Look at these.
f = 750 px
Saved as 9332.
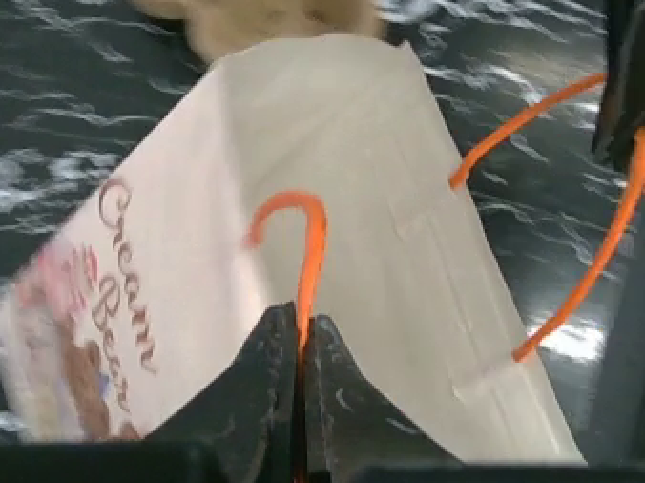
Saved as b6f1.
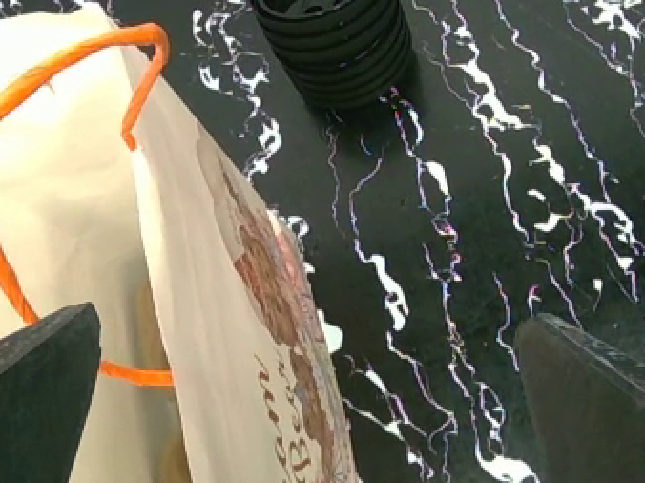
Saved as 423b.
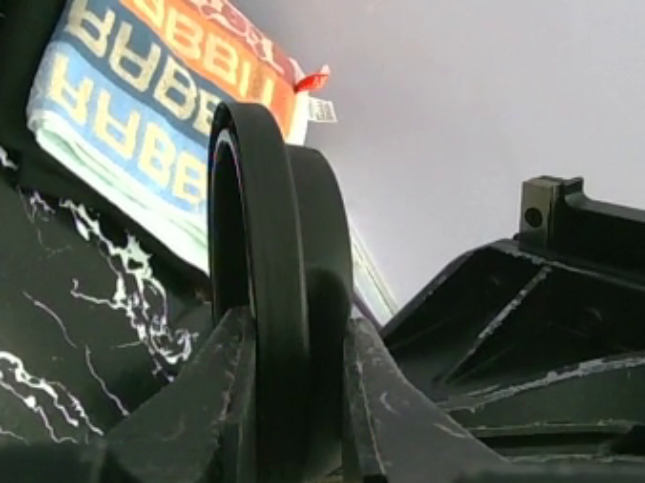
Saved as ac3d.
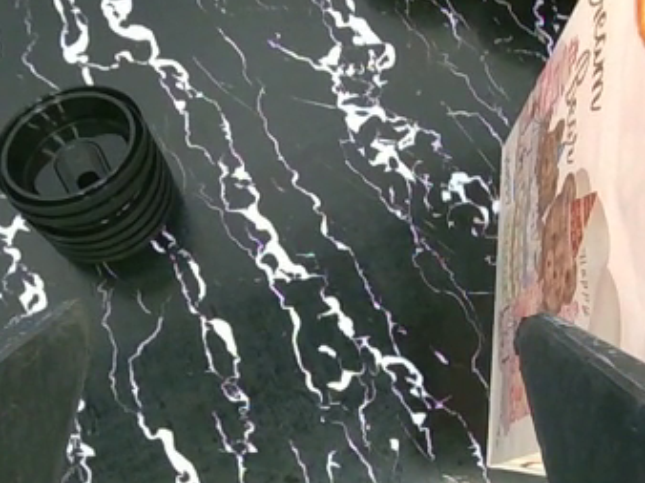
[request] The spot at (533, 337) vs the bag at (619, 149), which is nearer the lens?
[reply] The spot at (533, 337).
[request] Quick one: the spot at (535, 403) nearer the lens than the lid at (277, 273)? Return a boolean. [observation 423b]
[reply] False
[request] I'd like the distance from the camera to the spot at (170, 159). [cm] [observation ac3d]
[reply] Approx. 50.4 cm.
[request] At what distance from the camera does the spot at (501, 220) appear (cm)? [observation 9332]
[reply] Approx. 49.0 cm.
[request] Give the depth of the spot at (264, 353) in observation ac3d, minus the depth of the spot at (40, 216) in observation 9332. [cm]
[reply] -7.7 cm.
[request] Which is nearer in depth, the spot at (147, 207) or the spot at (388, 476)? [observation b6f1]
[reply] The spot at (147, 207).
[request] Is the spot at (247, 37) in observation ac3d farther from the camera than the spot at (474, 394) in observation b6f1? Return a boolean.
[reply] True
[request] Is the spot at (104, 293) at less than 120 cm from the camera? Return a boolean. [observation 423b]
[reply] True
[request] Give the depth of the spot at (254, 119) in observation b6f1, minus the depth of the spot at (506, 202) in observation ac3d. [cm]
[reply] 8.1 cm.
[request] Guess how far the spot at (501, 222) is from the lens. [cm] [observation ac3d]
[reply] Approx. 47.6 cm.
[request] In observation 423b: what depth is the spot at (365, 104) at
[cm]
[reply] Approx. 78.1 cm.
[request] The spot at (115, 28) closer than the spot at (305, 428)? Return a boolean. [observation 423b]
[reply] False
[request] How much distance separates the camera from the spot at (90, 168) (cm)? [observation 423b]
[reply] Approx. 49.5 cm.
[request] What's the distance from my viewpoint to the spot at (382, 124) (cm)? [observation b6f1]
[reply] Approx. 51.6 cm.
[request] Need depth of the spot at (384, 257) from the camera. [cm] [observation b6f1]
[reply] Approx. 48.7 cm.
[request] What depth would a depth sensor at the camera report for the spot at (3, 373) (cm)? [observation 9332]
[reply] Approx. 51.3 cm.
